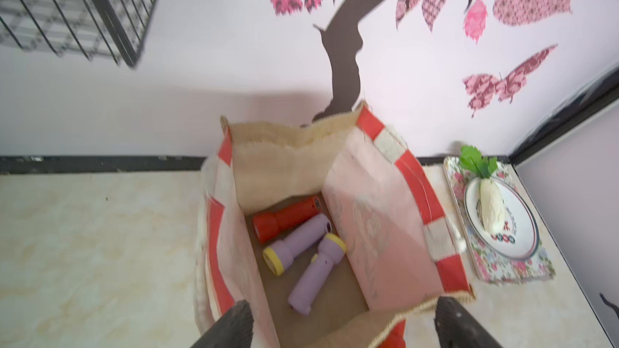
Which way do we move the lilac flashlight at (297, 242) to line it up with the gripper, right or left in the photo?
=> right
The gripper stays where it is. In which sideways direction in the picture should the red flashlight at (288, 218) be moved to line up with it?
=> right
